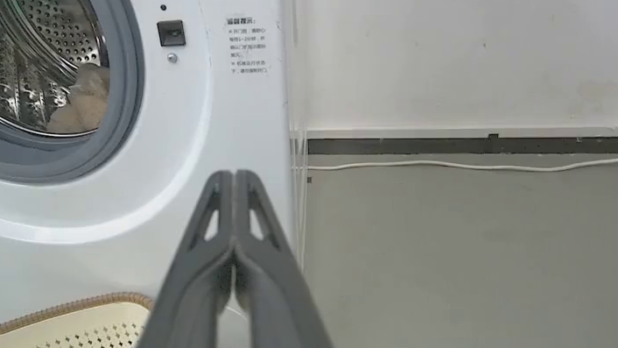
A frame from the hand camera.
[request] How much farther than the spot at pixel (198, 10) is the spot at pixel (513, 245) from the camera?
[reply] approx. 479mm
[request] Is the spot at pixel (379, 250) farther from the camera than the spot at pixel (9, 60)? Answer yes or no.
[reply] yes
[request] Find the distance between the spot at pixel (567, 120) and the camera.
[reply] approx. 968mm
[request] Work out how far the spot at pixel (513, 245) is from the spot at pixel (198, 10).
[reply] approx. 695mm
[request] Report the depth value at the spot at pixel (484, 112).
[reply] approx. 961mm
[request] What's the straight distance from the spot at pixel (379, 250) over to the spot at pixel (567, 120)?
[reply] approx. 492mm
